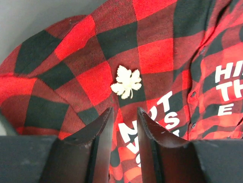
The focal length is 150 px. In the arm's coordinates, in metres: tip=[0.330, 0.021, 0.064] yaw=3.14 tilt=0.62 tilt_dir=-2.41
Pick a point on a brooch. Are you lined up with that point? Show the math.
Brooch: at (126, 82)
Going straight down, the gripper lands at: (110, 95)
Error right in the image ≈ 0.022 m
Error up in the image ≈ 0.014 m
Image right, in the arm's axes = (cos(yaw), sin(yaw)) = (cos(3.14), sin(3.14)) = (-1.000, 0.002)
Image up, in the arm's axes = (-sin(yaw), cos(yaw)) = (-0.002, -1.000)
Move = error right · image right + error up · image up = 0.022 · (-1.000, 0.002) + 0.014 · (-0.002, -1.000) = (-0.022, -0.014) m
Goal = tip + move = (0.330, 0.021) + (-0.022, -0.014) = (0.308, 0.007) m
Length of the move = √((-0.022)² + (-0.014)²) = 0.026 m
Lined up (within 0.02 m)? 0.026 ≥ 0.02, so no
